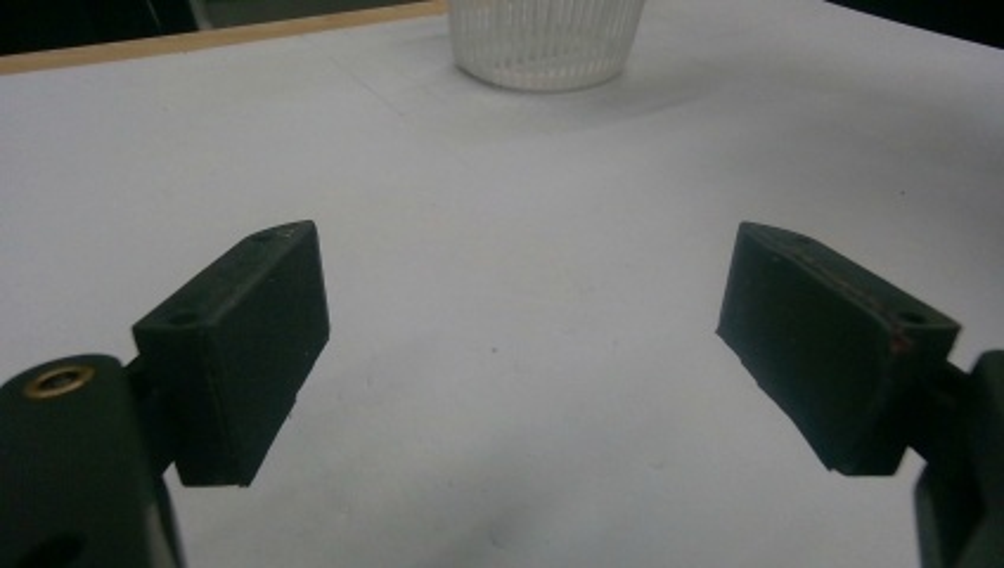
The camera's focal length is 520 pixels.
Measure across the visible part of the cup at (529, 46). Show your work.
Physical span: about 11.8 cm
Endpoints: (453, 46), (631, 46)
Apparent span = 631 - 453 = 178 px
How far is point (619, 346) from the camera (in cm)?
18.1
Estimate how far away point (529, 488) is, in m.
0.14
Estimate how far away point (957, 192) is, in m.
0.28
